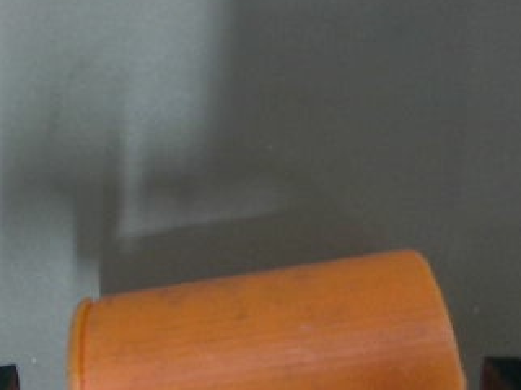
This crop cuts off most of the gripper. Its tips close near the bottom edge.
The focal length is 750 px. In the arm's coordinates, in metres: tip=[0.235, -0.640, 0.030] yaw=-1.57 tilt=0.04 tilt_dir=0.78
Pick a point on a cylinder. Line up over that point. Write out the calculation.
Cylinder: pixel (267, 369)
Spot straight below the gripper: (243, 380)
Error right in the image: about 0.005 m
Error up in the image: about 0.003 m
Image right, in the arm's axes = (cos(yaw), sin(yaw)) = (cos(-1.57), sin(-1.57)) = (0.001, -1.000)
Image up, in the arm's axes = (-sin(yaw), cos(yaw)) = (1.000, 0.001)
Move = error right * image right + error up * image up = 0.005 * (0.001, -1.000) + 0.003 * (1.000, 0.001) = (0.003, -0.005) m
New position = tip + move = (0.235, -0.640) + (0.003, -0.005) = (0.238, -0.645) m
Distance to move = sqrt(0.003^2 + (-0.005)^2) = 0.006 m
Lined up before moving (within 0.02 m)? 0.006 < 0.02, so yes
